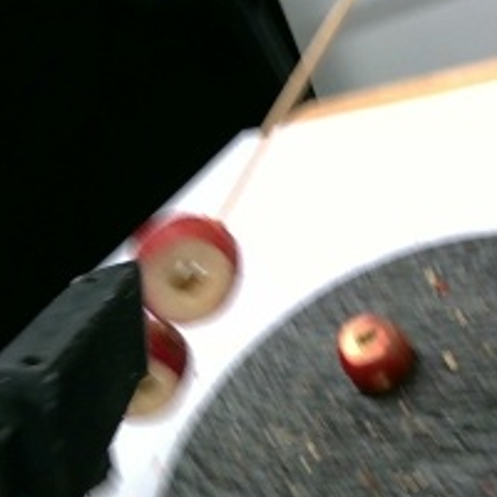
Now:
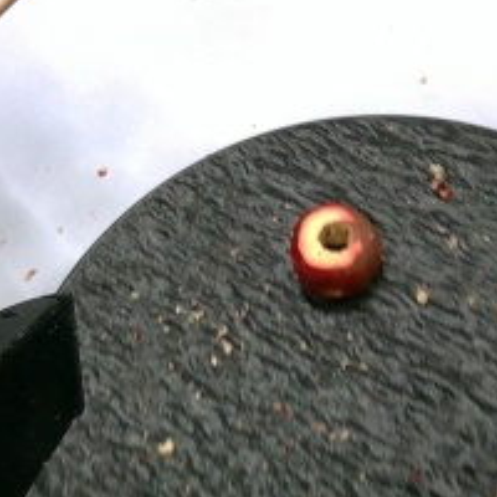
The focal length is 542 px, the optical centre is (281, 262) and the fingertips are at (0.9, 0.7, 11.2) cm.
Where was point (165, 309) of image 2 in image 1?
[265, 442]
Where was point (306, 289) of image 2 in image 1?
[361, 387]
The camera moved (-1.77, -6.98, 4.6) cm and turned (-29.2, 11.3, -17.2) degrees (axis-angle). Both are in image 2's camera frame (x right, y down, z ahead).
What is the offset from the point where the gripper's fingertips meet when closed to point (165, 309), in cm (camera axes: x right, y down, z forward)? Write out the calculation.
Same point in image 1: (265, 442)
Lens distortion: small
Without the rotation = (265, 442) rotated by (29.2, -11.3, 17.2) degrees = (146, 133)
Parallax in y = 133 - 309 = -176 px
Pixels from centre = 133 - 262 = -129 px
Depth = (focal length * move down - pixels from centre * move ahead) / parallax = (542 * (-6.98) - (-129) * 4.6) / (-176) = (-3783.16 - (-593.4)) / (-176) = -3189.76 / (-176) = 18.1 cm
Right of the camera = (x - centre x) * depth / focal length = (165 - 281) * 18.1 / 542 = -3.9 cm
Down from the camera = (y - centre y) * depth / focal length = (309 - 262) * 18.1 / 542 = 1.6 cm
Offset = (right, down, depth) - fingertips = (-3.9, 1.6, 18.1) - (0.9, 0.7, 11.2) = (-4.8, 0.9, 6.9) cm
Would closing now pinch that exact spot? no
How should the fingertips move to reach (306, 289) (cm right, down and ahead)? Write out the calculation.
Same point in image 1: (361, 387)
Lens distortion: small
Without the rotation = (361, 387) rotated by (29.2, -11.3, 17.2) degrees = (255, 110)
Parallax in y = 110 - 289 = -179 px
Pixels from centre = 110 - 262 = -152 px
Depth = (focal length * move down - pixels from centre * move ahead) / parallax = (542 * (-6.98) - (-152) * 4.6) / (-179) = (-3783.16 - (-699.2)) / (-179) = -3083.96 / (-179) = 17.2 cm
Right of the camera = (x - centre x) * depth / focal length = (306 - 281) * 17.2 / 542 = 0.8 cm
Down from the camera = (y - centre y) * depth / focal length = (289 - 262) * 17.2 / 542 = 0.9 cm
Offset = (right, down, depth) - fingertips = (0.8, 0.9, 17.2) - (0.9, 0.7, 11.2) = (-0.1, 0.2, 6.0) cm
Would closing now pinch that exact spot? no
